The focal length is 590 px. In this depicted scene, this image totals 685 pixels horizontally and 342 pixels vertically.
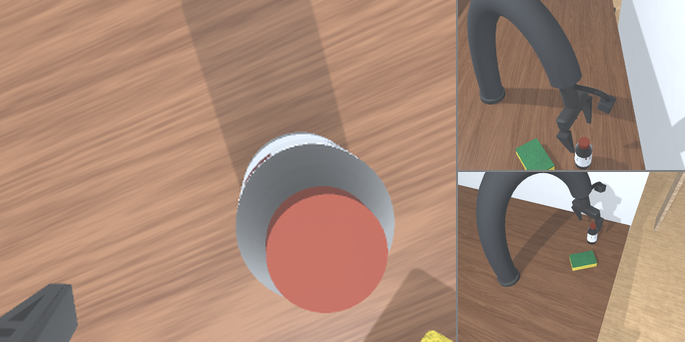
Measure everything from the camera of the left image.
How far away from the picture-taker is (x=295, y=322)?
0.827 feet

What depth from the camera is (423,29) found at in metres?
0.234

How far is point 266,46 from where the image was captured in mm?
239

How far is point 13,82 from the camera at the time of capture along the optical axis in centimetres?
24.6

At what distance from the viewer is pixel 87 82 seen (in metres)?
0.245

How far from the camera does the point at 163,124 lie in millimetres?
245

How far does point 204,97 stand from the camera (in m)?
0.243

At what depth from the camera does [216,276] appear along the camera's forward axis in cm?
25.2

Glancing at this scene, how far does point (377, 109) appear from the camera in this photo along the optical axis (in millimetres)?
239
